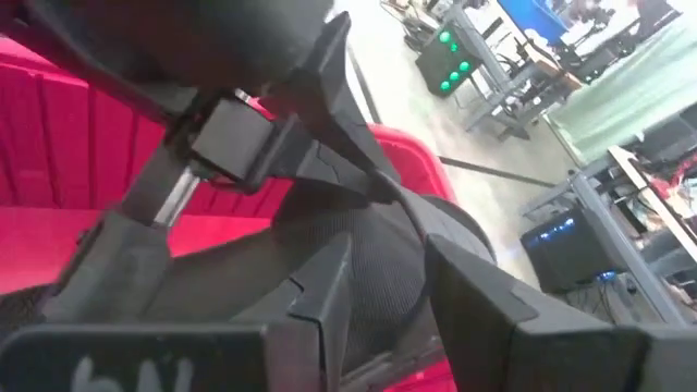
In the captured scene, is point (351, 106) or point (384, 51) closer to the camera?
point (351, 106)

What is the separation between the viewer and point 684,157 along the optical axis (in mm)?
2589

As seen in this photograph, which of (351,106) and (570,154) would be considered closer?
(351,106)

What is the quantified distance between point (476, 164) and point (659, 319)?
1.74 m

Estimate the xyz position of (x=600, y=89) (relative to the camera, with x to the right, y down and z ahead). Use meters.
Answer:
(3.322, -1.360, 4.581)

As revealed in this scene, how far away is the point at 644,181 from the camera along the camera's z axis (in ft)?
7.97

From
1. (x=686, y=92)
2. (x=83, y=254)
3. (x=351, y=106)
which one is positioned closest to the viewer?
(x=83, y=254)

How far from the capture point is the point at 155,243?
102mm

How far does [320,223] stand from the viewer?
185 millimetres

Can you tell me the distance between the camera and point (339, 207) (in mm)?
186

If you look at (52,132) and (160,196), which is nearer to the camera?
(160,196)

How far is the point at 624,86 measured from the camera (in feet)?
14.44

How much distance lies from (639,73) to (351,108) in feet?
18.57

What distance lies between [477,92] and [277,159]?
3.62 metres

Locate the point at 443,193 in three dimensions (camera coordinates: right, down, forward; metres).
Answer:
(0.120, 0.000, 0.437)

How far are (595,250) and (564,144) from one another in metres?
2.95

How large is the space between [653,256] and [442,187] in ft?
10.34

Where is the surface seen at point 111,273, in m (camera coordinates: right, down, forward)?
(-0.064, 0.022, 0.095)

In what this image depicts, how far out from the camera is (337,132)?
0.15m

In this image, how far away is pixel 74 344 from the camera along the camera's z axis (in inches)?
1.39

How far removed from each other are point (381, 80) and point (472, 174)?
1.07m

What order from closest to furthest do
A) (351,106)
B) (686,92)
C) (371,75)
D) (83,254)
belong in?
(83,254) → (351,106) → (371,75) → (686,92)

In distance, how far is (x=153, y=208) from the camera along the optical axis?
0.11m
